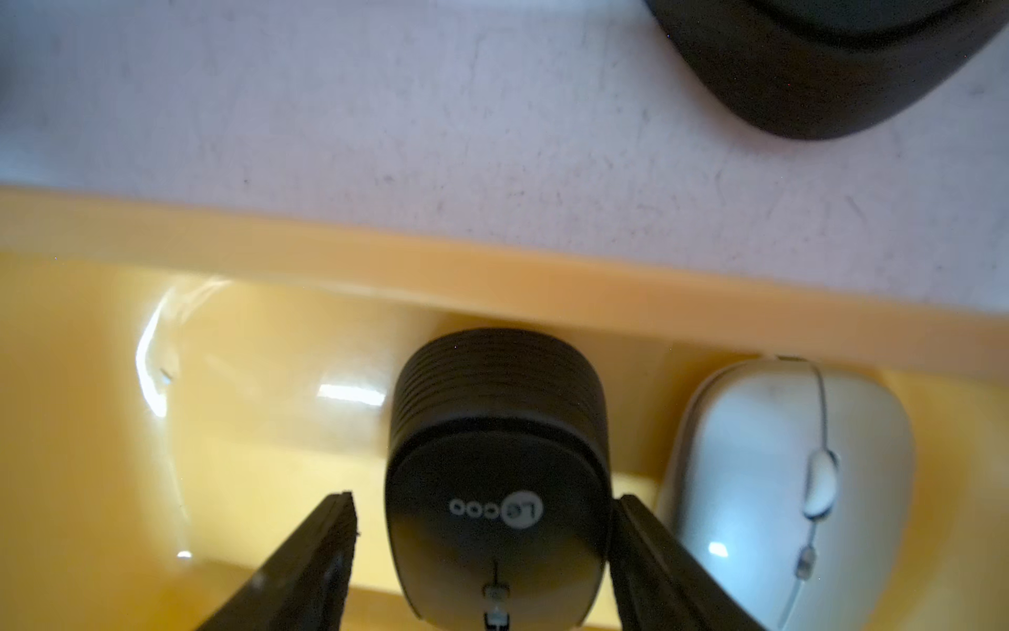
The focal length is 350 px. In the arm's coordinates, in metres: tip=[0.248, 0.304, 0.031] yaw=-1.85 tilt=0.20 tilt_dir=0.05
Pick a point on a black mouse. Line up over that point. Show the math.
Black mouse: at (497, 464)
Where the gripper would land: (491, 516)
Offset right in the image: about 0.001 m
Offset up in the image: about 0.022 m
Image right, in the arm's axes = (cos(yaw), sin(yaw)) = (cos(-1.85), sin(-1.85)) = (-0.276, -0.961)
Image up, in the arm's axes = (-sin(yaw), cos(yaw)) = (0.961, -0.276)
Move = offset right * image right + offset up * image up = 0.001 * (-0.276, -0.961) + 0.022 * (0.961, -0.276) = (0.021, -0.007) m
Goal = tip + move = (0.248, 0.304) + (0.021, -0.007) = (0.269, 0.297) m
Length of the move = sqrt(0.021^2 + (-0.007)^2) = 0.022 m
Lined up before moving (within 0.02 m)? 0.022 >= 0.02, so no
